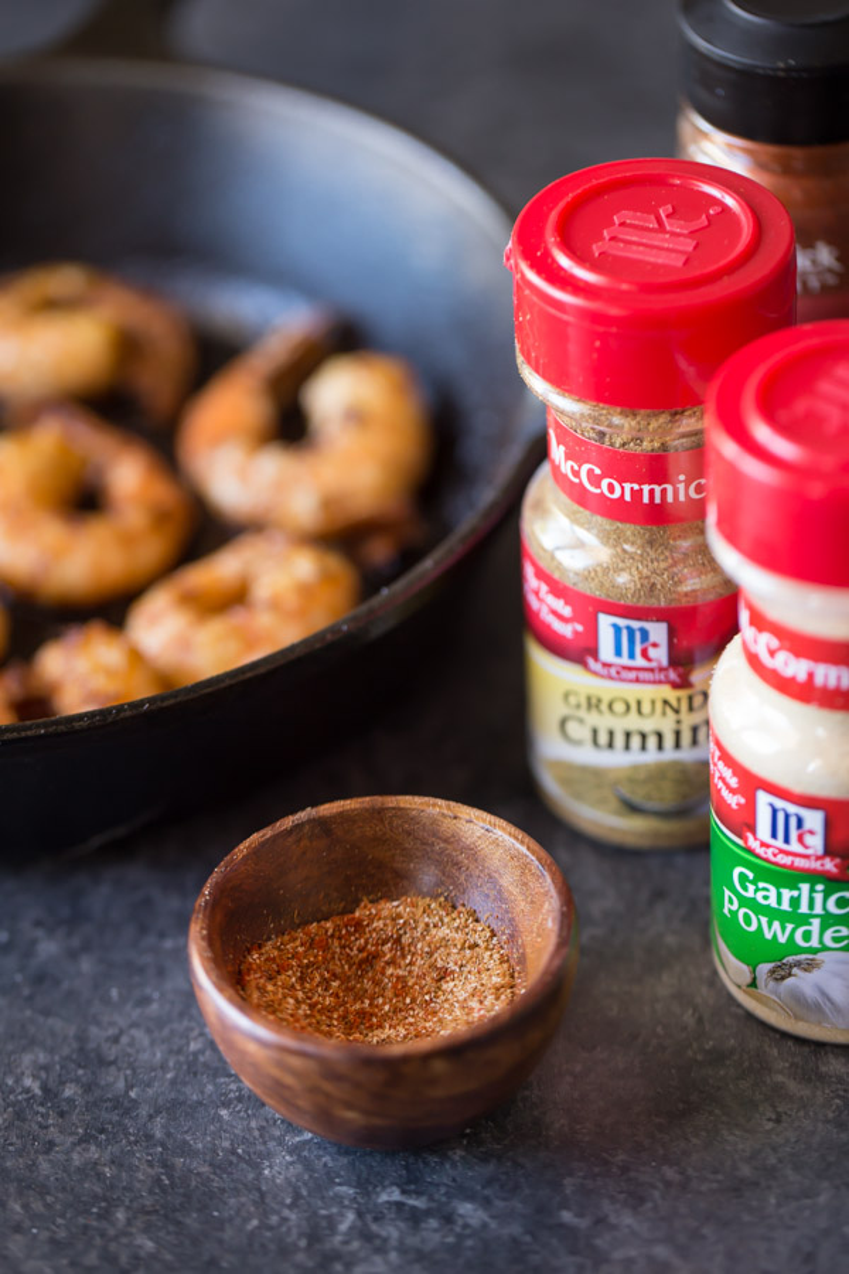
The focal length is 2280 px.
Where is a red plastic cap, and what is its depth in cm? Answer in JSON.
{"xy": [648, 278], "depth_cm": 33.2}
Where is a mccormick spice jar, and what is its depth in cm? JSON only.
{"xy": [633, 477], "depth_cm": 35.3}
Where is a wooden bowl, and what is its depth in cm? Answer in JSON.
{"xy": [336, 885], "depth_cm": 37.0}
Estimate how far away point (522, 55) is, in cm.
63.0
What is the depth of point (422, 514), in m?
0.49
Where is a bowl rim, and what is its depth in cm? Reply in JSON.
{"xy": [384, 1051], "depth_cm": 32.2}
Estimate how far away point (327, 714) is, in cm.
40.5
